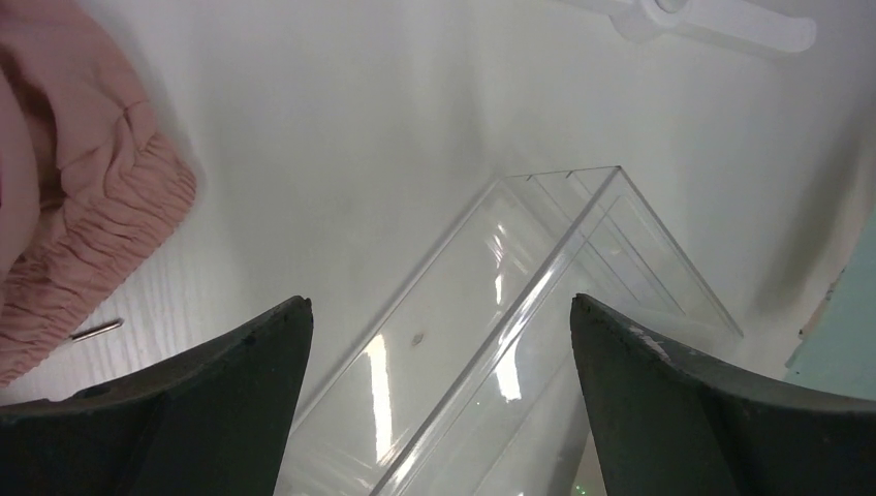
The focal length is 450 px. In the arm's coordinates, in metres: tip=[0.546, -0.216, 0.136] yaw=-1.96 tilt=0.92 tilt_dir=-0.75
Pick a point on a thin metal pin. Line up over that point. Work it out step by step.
Thin metal pin: at (95, 330)
Where the gripper would land: (355, 273)
Error right in the picture ≈ -0.122 m
Error up in the picture ≈ -0.021 m
Picture right, in the arm's axes = (cos(yaw), sin(yaw)) = (cos(-1.96), sin(-1.96)) = (-0.379, -0.925)
Picture up, in the arm's axes = (-sin(yaw), cos(yaw)) = (0.925, -0.379)
Move = error right × picture right + error up × picture up = -0.122 × (-0.379, -0.925) + (-0.021) × (0.925, -0.379) = (0.027, 0.121) m
New position = tip + move = (0.546, -0.216) + (0.027, 0.121) = (0.573, -0.095) m
Distance to move = √(0.027² + 0.121²) = 0.124 m
Already lined up (within 0.02 m)? 0.124 ≥ 0.02, so no
